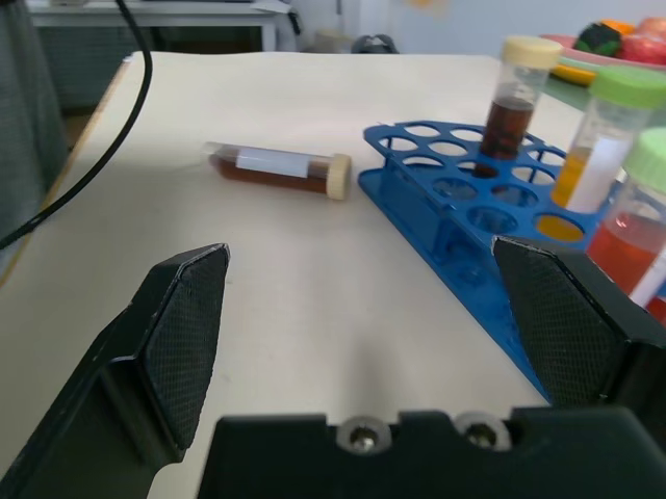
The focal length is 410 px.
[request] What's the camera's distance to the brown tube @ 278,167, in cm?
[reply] Around 30.3 centimeters
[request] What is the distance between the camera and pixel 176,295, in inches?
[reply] Around 2.8 inches
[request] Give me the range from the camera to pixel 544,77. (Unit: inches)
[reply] Around 9.9 inches
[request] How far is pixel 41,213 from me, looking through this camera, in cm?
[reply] Around 27.4 centimeters
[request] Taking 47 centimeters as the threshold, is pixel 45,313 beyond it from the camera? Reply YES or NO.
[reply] NO
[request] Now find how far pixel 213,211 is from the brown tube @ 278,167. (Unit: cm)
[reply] Around 5.7 centimeters
